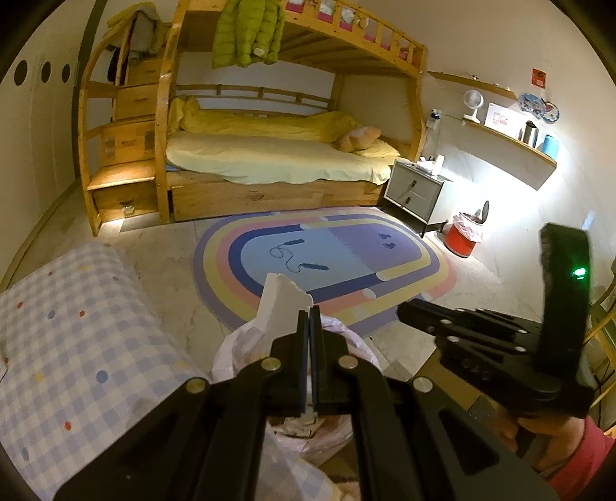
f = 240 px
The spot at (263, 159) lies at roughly 1189 mm from the camera.
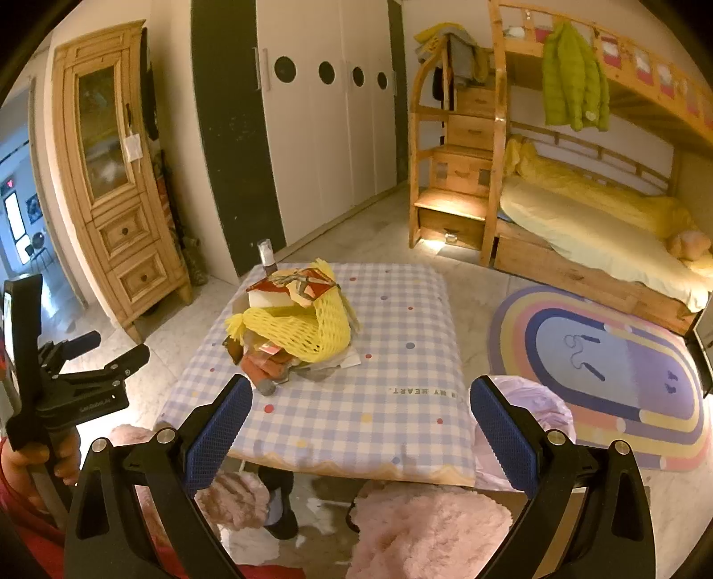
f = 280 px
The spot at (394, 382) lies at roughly 388 mm from the camera.
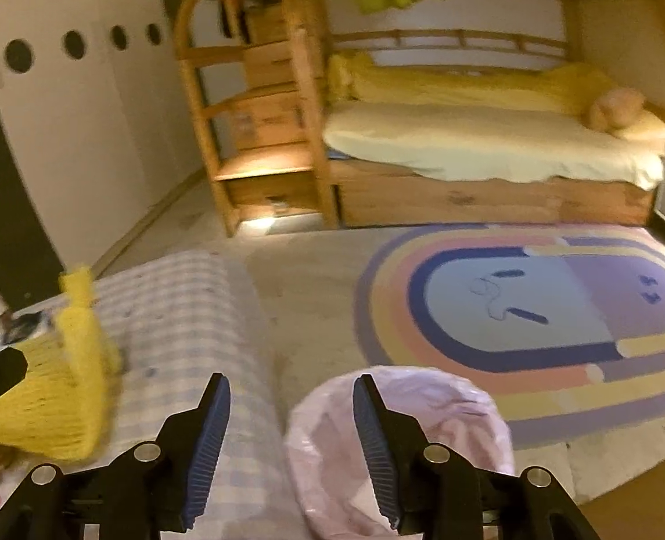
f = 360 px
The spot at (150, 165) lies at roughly 1847 mm from the camera.
